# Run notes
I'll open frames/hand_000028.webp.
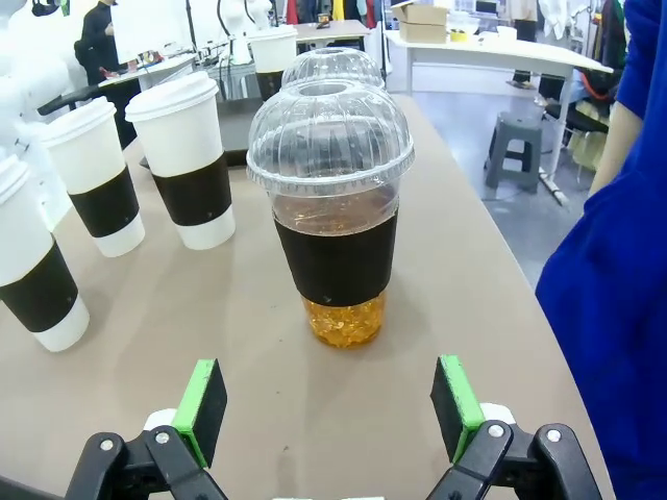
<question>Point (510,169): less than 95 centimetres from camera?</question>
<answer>No.</answer>
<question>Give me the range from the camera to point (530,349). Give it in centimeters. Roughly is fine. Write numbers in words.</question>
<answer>Twenty-six centimetres.</answer>
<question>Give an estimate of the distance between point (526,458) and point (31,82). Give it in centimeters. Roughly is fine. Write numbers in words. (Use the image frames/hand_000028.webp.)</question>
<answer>Eighty-nine centimetres.</answer>
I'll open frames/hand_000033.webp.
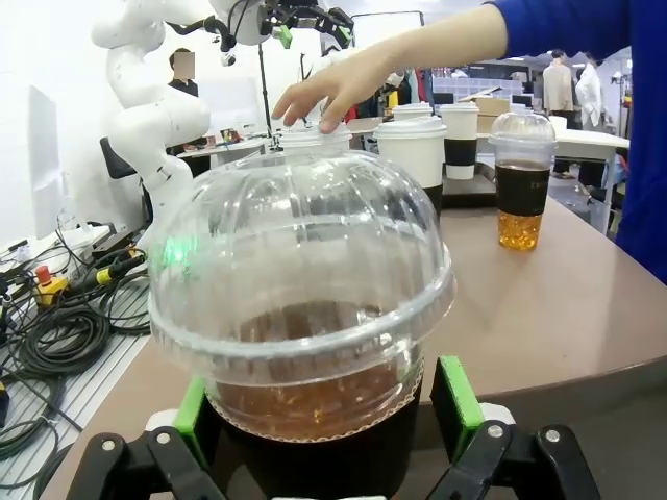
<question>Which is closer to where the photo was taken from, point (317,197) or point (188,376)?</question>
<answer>Point (317,197).</answer>
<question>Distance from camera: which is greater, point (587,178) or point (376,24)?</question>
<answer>Point (376,24).</answer>
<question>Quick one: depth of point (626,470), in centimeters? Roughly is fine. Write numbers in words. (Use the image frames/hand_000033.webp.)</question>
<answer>Fifteen centimetres.</answer>
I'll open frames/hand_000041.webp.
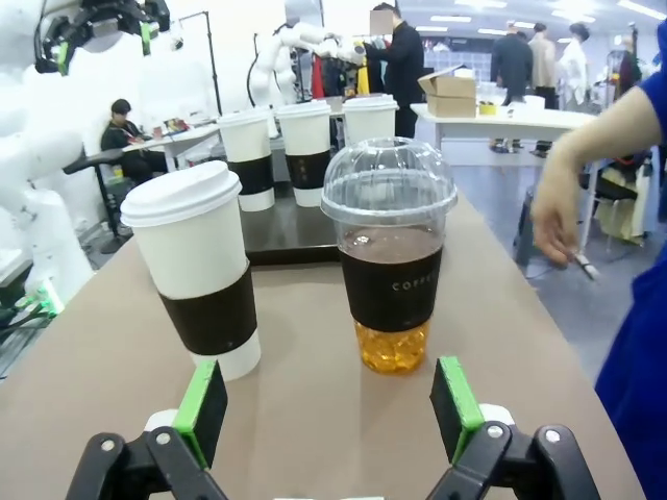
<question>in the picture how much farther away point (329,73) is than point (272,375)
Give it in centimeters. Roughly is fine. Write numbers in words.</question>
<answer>Three hundred fourteen centimetres.</answer>
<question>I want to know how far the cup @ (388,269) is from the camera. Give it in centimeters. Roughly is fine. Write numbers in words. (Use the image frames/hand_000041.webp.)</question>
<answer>Twenty-four centimetres.</answer>
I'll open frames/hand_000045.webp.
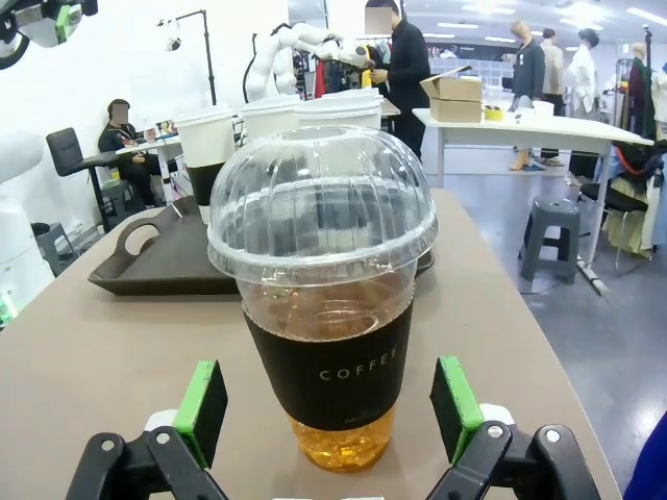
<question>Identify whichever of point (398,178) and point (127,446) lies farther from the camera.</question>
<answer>Point (398,178).</answer>
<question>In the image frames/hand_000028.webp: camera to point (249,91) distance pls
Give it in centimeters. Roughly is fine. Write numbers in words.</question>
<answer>Two hundred three centimetres.</answer>
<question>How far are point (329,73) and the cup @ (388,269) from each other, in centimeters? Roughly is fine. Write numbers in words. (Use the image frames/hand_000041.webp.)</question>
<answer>Three hundred seventy-one centimetres.</answer>
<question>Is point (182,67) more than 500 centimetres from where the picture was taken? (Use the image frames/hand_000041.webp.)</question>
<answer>No.</answer>
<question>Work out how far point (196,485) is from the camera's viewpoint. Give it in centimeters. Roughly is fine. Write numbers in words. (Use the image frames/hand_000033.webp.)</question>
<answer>Seven centimetres.</answer>
